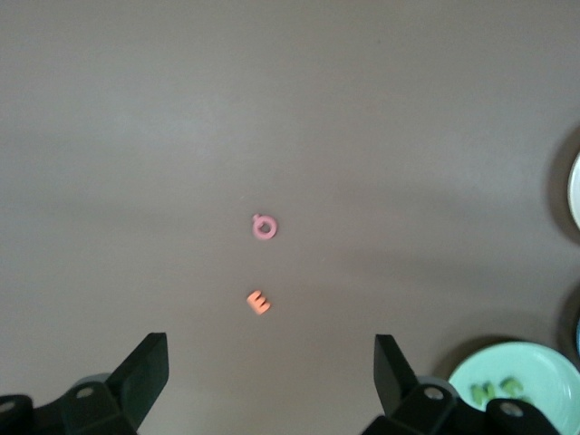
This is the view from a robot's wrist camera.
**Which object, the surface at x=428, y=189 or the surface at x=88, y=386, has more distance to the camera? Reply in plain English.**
The surface at x=428, y=189 is further away.

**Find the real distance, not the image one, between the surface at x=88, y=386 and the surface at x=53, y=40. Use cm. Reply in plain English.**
About 55.0 centimeters.

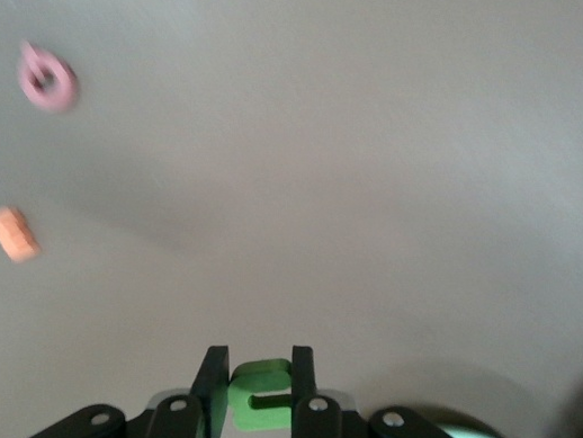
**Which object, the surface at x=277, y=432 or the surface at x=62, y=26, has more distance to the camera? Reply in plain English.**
The surface at x=277, y=432 is further away.

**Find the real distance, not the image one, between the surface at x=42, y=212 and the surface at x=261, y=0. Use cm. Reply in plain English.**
About 21.2 centimeters.

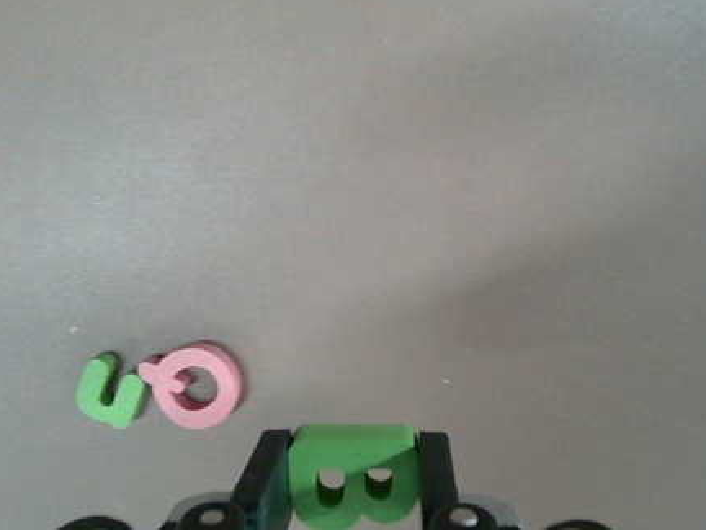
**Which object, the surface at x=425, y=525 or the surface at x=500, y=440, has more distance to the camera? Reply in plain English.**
The surface at x=500, y=440 is further away.

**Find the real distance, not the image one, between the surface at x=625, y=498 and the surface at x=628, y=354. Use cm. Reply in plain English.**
About 6.1 centimeters.

